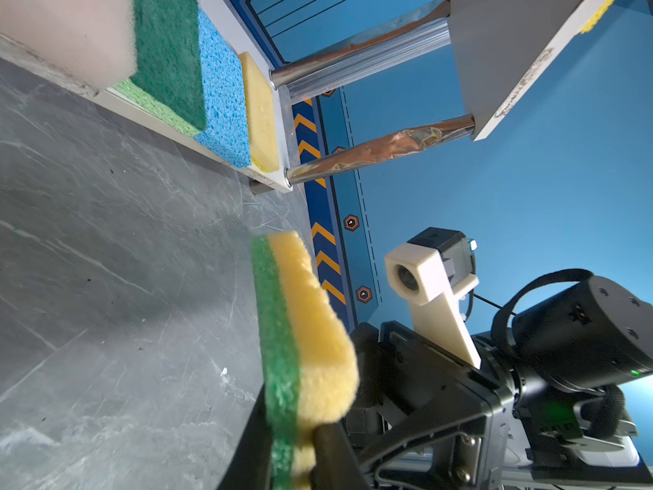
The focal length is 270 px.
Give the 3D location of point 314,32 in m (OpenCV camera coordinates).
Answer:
(-0.034, -0.491, 0.672)

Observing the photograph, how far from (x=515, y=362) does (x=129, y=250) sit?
1.044 feet

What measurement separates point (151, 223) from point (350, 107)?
2.396 ft

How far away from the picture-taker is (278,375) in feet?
0.20

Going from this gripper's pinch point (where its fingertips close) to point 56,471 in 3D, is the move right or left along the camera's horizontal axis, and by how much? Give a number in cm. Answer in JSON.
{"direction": "left", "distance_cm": 14.8}

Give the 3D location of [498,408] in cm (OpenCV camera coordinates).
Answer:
(9.4, 8.5, 16.8)

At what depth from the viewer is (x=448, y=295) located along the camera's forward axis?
0.612 feet

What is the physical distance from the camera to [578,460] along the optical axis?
252 mm

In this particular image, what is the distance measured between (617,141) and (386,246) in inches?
20.97

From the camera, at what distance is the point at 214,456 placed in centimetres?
27.6

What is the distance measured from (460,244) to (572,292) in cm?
9.2

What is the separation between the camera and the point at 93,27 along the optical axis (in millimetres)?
118

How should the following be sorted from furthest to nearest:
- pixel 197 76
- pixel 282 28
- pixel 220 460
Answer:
pixel 282 28, pixel 220 460, pixel 197 76

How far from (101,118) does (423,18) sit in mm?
418

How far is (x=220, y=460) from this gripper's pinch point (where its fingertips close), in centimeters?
27.2

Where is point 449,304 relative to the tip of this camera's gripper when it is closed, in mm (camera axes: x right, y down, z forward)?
(90, -14, 93)

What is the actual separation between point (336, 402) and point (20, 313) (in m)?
0.20

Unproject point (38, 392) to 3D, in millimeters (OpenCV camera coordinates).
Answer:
(-171, 82, 143)

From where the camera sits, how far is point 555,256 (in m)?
0.72

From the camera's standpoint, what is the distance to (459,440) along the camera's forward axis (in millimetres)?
167

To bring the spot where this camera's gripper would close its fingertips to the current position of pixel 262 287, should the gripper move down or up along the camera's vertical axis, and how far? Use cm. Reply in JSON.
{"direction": "up", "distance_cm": 3.7}

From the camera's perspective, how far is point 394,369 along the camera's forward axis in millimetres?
230

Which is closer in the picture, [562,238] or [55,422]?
[55,422]

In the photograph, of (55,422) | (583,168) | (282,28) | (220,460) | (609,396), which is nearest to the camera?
(55,422)

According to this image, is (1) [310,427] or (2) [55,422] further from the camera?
(2) [55,422]

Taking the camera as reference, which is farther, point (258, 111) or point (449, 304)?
point (258, 111)

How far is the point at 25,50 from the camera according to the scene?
111 mm
